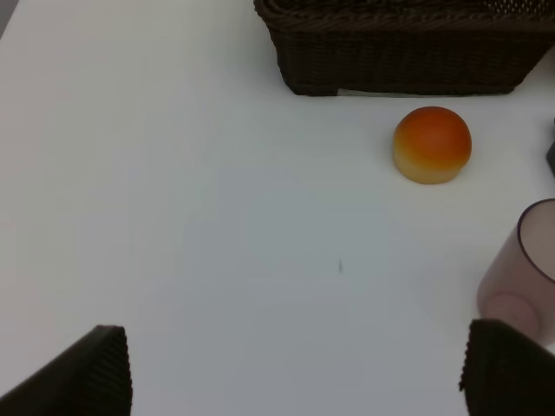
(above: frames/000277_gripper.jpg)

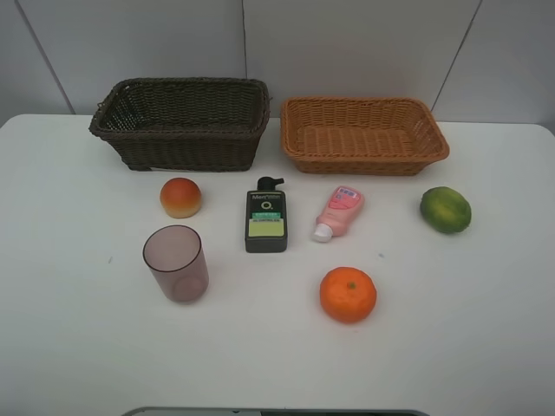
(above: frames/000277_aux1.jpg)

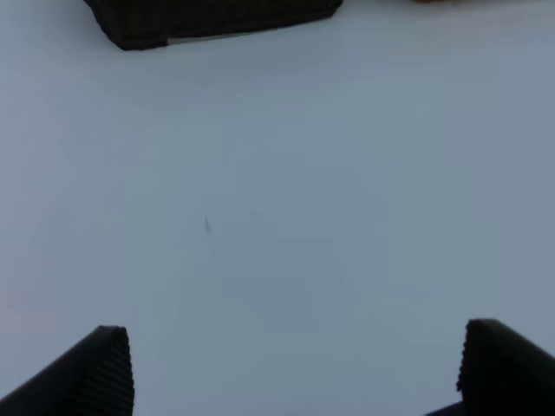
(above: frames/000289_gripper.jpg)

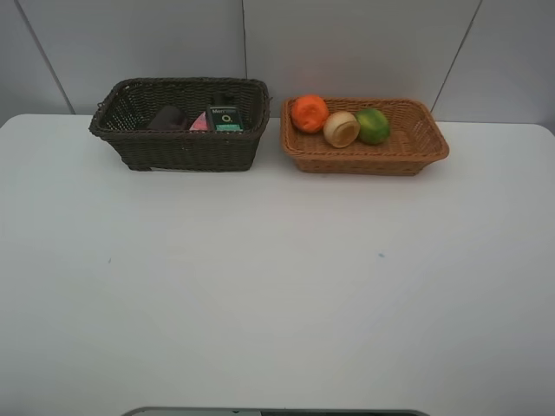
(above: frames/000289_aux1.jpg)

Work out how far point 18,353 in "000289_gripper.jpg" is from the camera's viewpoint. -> Point 18,353 in "000289_gripper.jpg" sits about 37.6 cm away.
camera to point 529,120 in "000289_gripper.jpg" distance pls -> Roughly 52.3 cm.
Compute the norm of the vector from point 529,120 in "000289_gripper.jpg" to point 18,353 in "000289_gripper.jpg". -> 49.4 cm
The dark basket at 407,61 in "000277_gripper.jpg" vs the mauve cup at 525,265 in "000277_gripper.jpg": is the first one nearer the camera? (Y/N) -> N
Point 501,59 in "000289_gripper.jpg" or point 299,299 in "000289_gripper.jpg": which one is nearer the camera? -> Point 299,299 in "000289_gripper.jpg".
